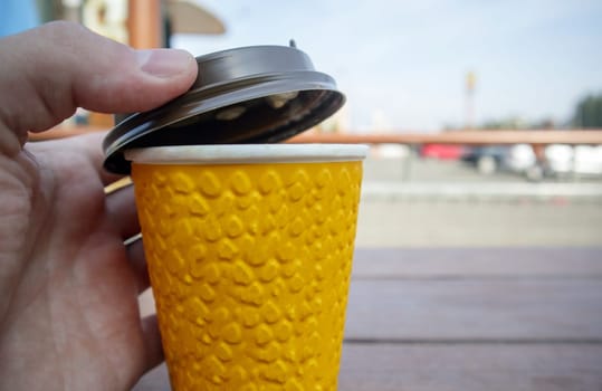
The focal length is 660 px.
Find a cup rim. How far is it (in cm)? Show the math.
Position in the image: (248, 153)
Edge pixels: (125, 155), (366, 151)
Span in pixels = √((366 - 125)² + (155 - 151)²) = 241 px
Real span ≈ 8.2 cm
Distance from the camera = focal length · real span / span in pixels = 660 · 8.2 / 241 = 22.5 cm
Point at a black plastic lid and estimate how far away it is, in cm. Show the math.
Position in the image: (232, 104)
Edge pixels: (103, 144), (331, 77)
Span in pixels = √((331 - 103)² + (144 - 77)²) = 238 px
Real span ≈ 8.7 cm
Distance from the camera = focal length · real span / span in pixels = 660 · 8.7 / 238 = 24.1 cm
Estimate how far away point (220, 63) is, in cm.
23.3
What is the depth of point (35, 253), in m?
0.28
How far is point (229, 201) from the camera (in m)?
0.23
